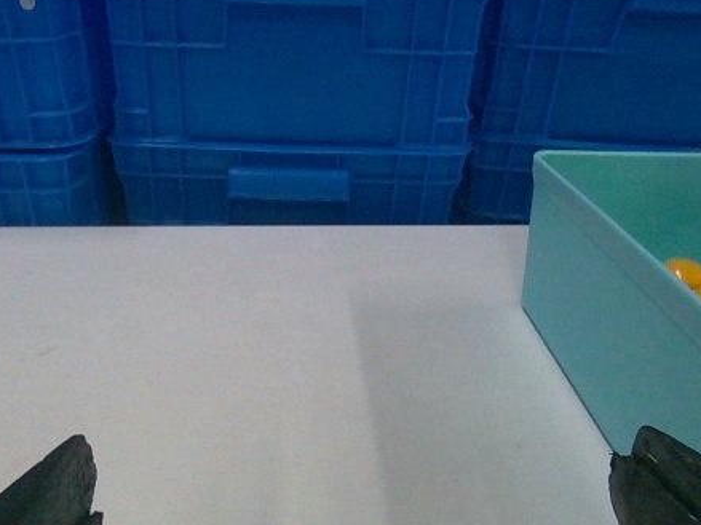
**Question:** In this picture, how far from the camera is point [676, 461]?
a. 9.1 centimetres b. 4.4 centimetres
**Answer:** a

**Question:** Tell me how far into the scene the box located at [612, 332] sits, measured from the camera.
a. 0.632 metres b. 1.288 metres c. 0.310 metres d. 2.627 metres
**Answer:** c

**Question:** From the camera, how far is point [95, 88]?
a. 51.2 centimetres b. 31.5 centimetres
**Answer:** a

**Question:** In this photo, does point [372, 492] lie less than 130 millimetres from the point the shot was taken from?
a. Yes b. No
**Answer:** b

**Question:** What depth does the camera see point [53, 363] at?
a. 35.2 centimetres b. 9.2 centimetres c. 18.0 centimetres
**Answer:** a

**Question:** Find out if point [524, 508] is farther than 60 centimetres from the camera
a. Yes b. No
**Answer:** b

